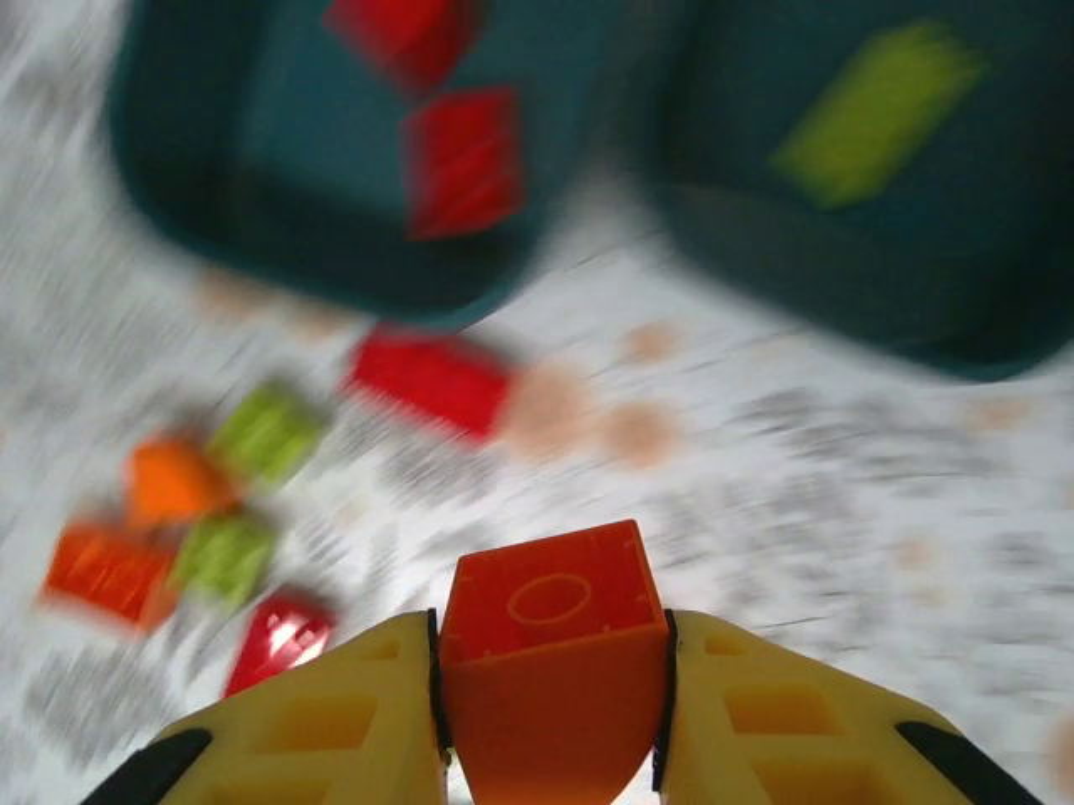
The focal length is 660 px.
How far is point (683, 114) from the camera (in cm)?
26.3
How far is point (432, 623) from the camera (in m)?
0.088
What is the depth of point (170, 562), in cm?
27.0
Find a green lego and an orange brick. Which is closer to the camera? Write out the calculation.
Green lego: at (225, 554), depth ≈ 26.7 cm
Orange brick: at (554, 636), depth ≈ 7.9 cm
Comparison: 7.9 < 26.7
Closer: orange brick
